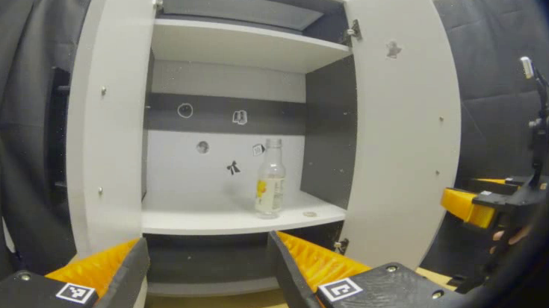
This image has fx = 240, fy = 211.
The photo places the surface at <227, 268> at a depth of 61.1 centimetres.
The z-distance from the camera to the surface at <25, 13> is 41.6 centimetres.
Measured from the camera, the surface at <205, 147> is 71.1 centimetres away.
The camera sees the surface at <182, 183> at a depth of 70.2 centimetres.
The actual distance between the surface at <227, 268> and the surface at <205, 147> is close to 42.8 centimetres.
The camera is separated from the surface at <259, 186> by 55.5 centimetres.
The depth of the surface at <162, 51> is 54.3 centimetres.
